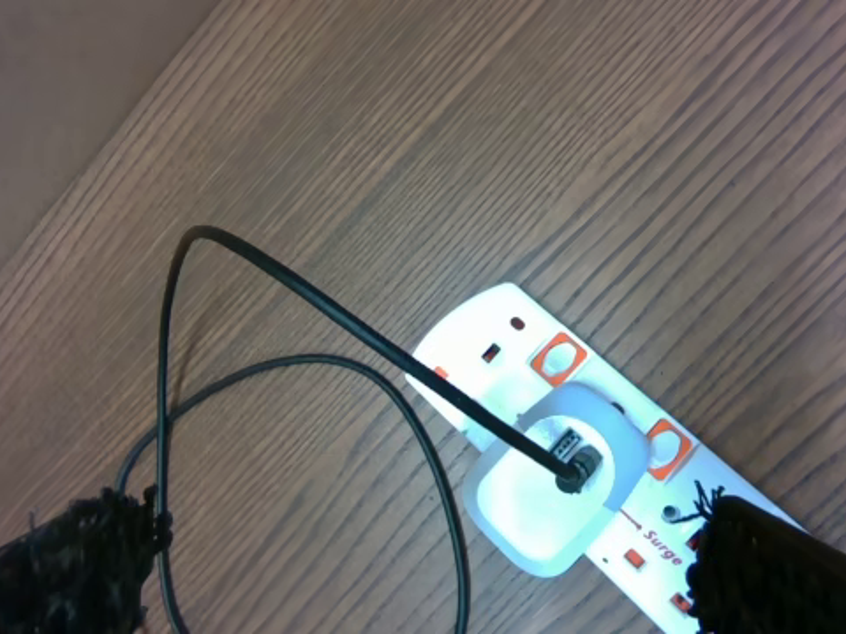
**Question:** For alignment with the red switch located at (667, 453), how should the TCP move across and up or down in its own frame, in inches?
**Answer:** You'd move 3.7in right and 2.9in down.

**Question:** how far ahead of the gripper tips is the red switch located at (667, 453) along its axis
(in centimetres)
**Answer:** The red switch located at (667, 453) is 11.1cm ahead.

